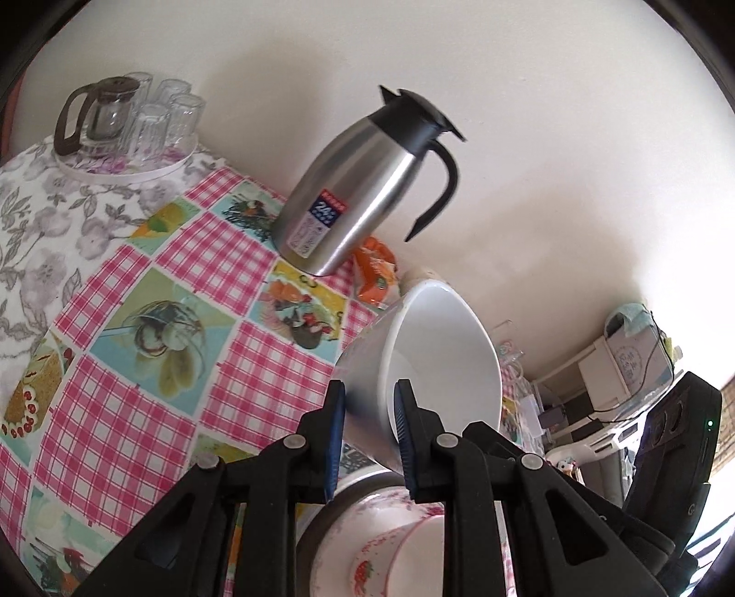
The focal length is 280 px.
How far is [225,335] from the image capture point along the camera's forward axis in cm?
25.6

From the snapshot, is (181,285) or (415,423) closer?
(415,423)

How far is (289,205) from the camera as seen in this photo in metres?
0.347

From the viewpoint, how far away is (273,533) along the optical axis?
0.045 m

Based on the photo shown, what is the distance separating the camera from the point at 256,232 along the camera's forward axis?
365 millimetres

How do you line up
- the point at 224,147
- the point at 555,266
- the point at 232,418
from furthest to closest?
1. the point at 555,266
2. the point at 224,147
3. the point at 232,418

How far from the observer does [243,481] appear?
0.065m

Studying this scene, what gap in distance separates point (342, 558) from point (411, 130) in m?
0.427

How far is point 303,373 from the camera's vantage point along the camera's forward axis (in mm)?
294

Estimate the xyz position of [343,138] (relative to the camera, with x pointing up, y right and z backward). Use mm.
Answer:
(210, -27, -286)

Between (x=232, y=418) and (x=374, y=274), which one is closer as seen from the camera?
(x=232, y=418)

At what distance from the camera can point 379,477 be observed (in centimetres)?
20.8

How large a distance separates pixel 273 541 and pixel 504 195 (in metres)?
0.557

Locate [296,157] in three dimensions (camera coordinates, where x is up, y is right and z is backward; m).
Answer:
(0.272, -0.119, -0.418)

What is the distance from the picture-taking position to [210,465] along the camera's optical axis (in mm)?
63

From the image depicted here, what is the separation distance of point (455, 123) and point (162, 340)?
499 mm

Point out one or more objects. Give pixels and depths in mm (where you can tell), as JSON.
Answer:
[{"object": "teapot", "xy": [120, 122]}, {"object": "big white bowl", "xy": [440, 349], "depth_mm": 190}]

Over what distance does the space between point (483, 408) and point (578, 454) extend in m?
0.830
